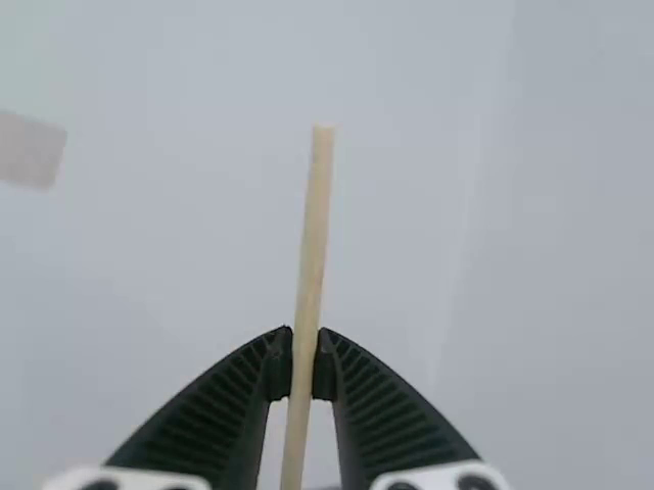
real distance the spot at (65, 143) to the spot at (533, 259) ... 19 inches.
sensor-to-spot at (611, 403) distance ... 17 inches.
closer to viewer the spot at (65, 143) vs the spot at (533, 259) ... The spot at (65, 143).
